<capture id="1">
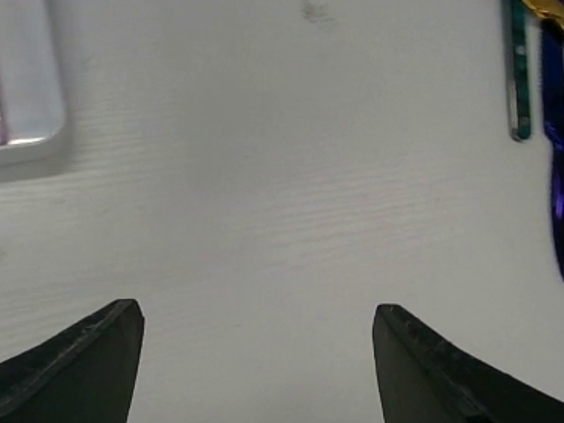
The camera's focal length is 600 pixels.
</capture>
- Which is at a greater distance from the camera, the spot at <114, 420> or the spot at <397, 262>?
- the spot at <397, 262>
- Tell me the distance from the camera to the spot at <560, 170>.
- 0.390 m
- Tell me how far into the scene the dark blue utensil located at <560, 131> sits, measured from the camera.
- 0.393 m
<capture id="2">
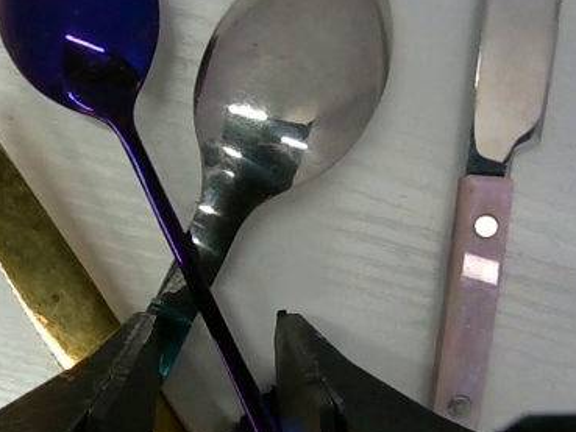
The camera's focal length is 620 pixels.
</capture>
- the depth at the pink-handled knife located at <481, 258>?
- 0.156 m
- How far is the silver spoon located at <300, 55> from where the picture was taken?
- 0.145 m
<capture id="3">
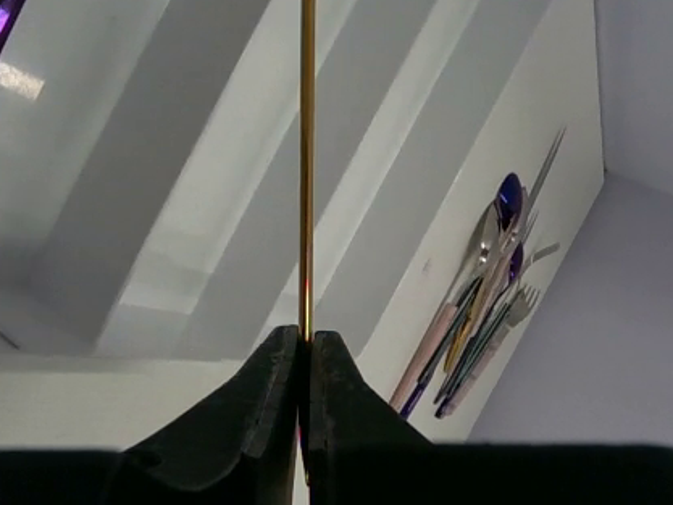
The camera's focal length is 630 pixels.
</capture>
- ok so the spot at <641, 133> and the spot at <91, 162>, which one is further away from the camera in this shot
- the spot at <641, 133>
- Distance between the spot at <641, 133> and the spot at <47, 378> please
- 0.801 m
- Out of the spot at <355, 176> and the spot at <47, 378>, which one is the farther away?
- the spot at <355, 176>
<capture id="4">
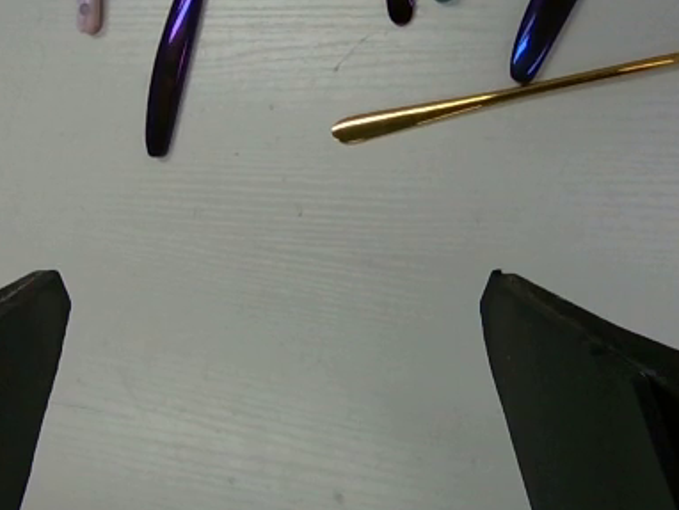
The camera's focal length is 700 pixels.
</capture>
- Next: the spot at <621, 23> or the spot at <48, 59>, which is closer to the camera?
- the spot at <621, 23>
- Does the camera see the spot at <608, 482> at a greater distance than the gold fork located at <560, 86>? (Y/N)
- N
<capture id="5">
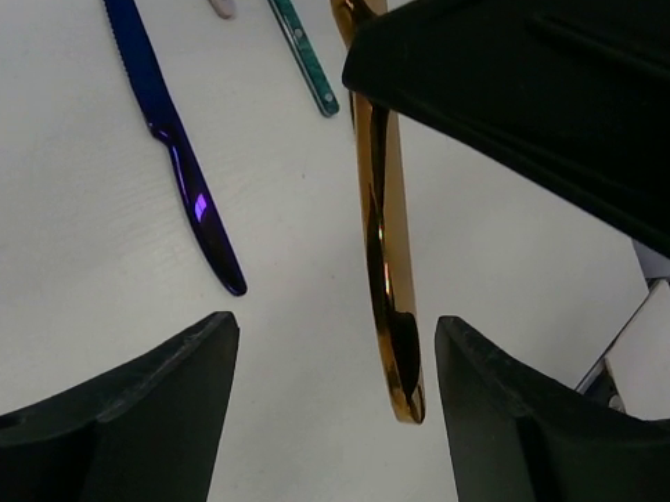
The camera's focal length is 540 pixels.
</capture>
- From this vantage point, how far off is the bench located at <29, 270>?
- 0.256 m
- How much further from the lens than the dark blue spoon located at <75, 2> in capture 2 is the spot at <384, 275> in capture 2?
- 0.024 m
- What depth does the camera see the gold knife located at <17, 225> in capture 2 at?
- 0.146 m
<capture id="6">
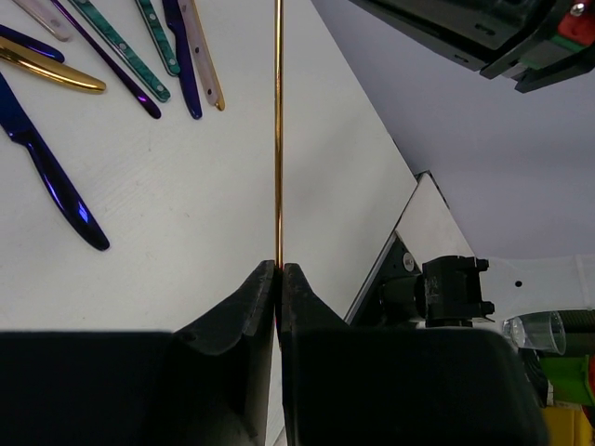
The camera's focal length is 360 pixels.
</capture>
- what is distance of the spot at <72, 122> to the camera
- 0.289 m
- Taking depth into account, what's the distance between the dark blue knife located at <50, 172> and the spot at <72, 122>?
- 0.048 m
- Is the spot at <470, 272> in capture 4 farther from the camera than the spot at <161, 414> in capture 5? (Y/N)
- Y
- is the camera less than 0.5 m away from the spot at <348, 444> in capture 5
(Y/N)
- Y
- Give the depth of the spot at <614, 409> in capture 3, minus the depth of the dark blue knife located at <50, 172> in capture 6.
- 0.732 m
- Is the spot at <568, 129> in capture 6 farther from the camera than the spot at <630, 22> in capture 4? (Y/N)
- Y
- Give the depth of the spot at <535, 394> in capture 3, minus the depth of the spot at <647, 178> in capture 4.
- 0.765 m
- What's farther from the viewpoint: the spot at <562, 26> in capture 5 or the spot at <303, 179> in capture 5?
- the spot at <303, 179> in capture 5
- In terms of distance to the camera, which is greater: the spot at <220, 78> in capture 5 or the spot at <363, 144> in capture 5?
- the spot at <220, 78> in capture 5
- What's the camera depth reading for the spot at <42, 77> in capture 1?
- 0.314 m
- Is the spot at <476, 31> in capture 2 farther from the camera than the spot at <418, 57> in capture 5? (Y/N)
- Y
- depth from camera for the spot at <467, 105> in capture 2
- 0.158 m
